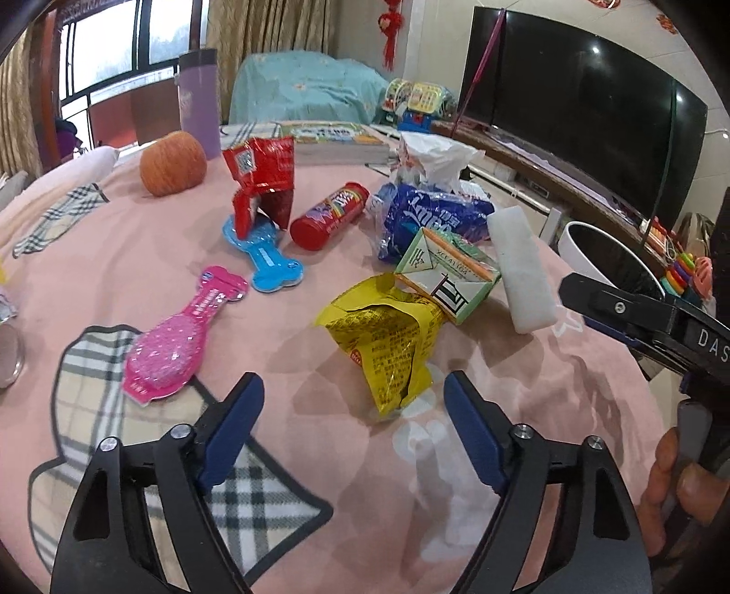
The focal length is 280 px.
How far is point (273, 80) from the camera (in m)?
1.332
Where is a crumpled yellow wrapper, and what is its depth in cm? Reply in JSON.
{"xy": [388, 338], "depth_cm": 12.6}
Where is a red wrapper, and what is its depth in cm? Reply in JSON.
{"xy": [265, 178], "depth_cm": 17.7}
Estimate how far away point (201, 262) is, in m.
0.196
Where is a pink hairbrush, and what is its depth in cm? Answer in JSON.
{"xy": [178, 338], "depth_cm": 13.1}
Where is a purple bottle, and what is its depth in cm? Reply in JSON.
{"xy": [198, 96], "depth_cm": 28.7}
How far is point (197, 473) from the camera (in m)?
0.056
